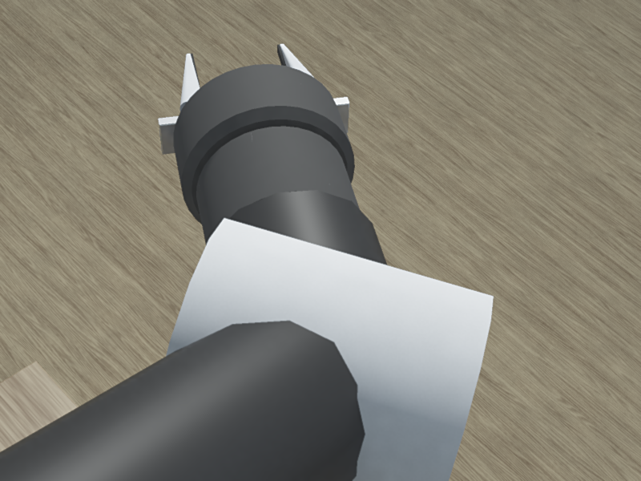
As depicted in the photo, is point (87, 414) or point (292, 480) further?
point (292, 480)

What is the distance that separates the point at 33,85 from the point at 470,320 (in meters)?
1.962

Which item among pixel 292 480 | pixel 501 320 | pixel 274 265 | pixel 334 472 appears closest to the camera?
pixel 292 480

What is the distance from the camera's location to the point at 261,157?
512 millimetres

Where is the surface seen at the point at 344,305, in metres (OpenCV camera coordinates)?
(0.009, 0.024, 0.429)

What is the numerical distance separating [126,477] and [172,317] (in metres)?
1.631

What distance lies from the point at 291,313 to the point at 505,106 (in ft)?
6.720

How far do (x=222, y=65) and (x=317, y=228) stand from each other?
6.383ft

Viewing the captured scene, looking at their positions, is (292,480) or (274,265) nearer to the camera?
(292,480)

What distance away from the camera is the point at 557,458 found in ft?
6.120

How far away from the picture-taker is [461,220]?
2.182 metres

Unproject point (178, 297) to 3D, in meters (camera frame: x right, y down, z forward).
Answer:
(-0.240, 0.096, 1.975)

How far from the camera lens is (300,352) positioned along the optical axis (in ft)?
1.338

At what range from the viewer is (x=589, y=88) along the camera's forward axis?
2484 millimetres

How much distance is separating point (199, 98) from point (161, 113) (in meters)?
1.740

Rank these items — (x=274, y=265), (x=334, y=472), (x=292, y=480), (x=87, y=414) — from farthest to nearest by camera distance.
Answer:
(x=274, y=265)
(x=334, y=472)
(x=292, y=480)
(x=87, y=414)

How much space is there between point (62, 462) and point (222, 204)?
0.657ft

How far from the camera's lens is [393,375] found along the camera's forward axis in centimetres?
41.7

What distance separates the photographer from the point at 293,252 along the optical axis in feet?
1.466

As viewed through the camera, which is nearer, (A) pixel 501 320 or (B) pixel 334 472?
(B) pixel 334 472

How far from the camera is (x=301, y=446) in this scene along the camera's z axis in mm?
383

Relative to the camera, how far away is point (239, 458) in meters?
0.359

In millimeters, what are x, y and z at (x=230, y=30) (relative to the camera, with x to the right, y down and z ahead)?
(-189, -438, 2453)
